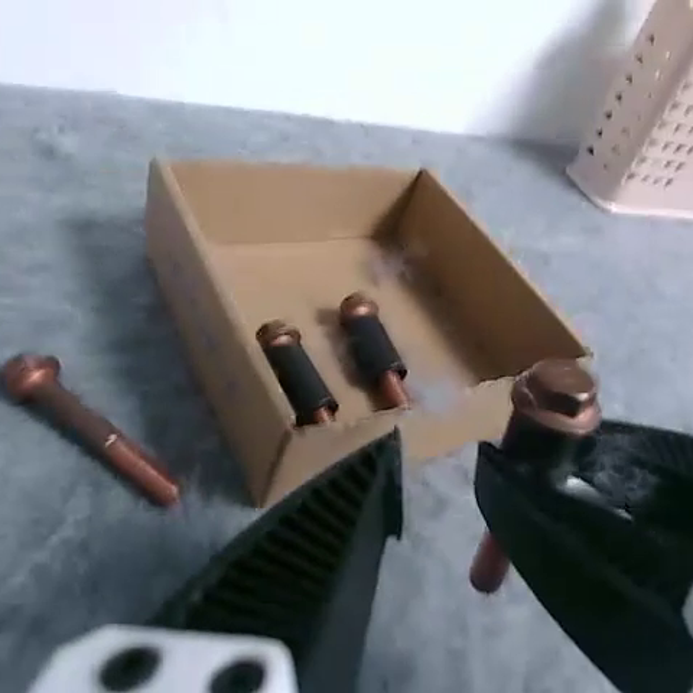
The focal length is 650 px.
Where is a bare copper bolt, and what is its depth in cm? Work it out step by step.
Location: (31, 376)
Edge pixels: (14, 357), (162, 505)
Size in the image = sqrt((162 - 14)^2 + (505 - 357)^2) = 209 px
Real size ≈ 7.4 cm
Distance = focal length * real size / size in the image = 650 * 7.4 / 209 = 23.0 cm
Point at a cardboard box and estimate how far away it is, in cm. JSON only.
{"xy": [256, 244], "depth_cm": 32.8}
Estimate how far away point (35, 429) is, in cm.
21.9
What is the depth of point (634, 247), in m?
0.492
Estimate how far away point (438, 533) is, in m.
0.245
